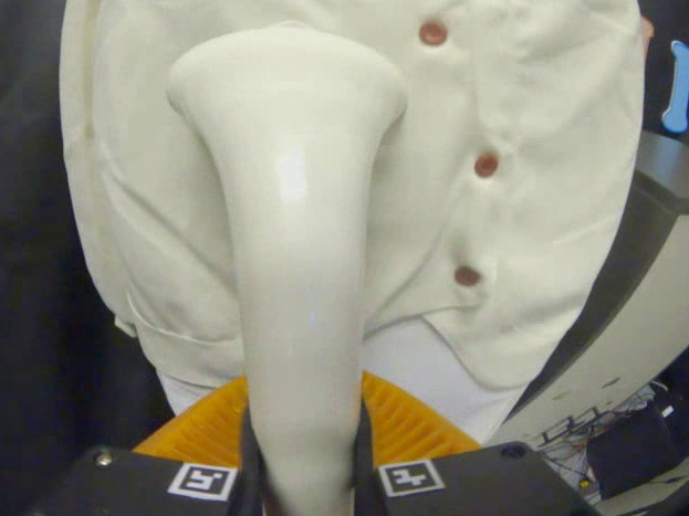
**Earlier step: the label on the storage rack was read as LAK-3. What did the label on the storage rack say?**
The label on the storage rack said LAK-3.

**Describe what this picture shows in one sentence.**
A gripper with orange fingers holds a smooth, glossy object with a flared end in front of a buttoned garment.

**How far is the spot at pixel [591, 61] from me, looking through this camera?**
15.2 cm.

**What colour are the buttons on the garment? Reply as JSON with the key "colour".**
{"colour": "brown"}

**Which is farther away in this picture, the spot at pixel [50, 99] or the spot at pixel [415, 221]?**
The spot at pixel [50, 99].

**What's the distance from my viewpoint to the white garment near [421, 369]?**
26.3 cm.

